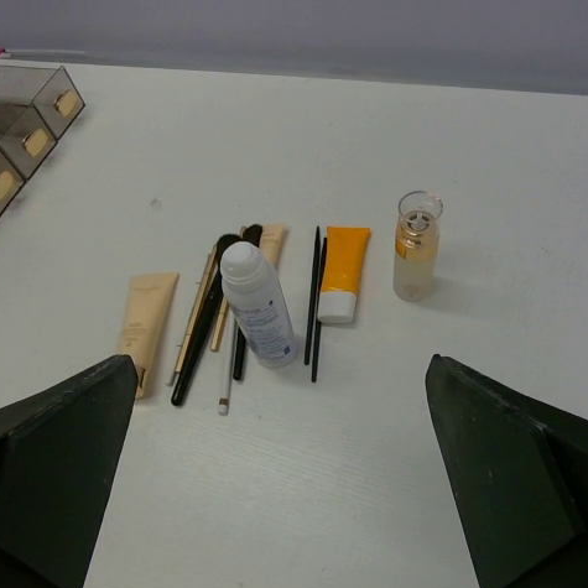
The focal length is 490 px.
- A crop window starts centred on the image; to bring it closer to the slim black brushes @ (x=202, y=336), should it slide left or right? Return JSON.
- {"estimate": "left"}
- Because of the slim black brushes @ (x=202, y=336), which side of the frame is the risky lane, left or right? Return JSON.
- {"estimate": "left"}
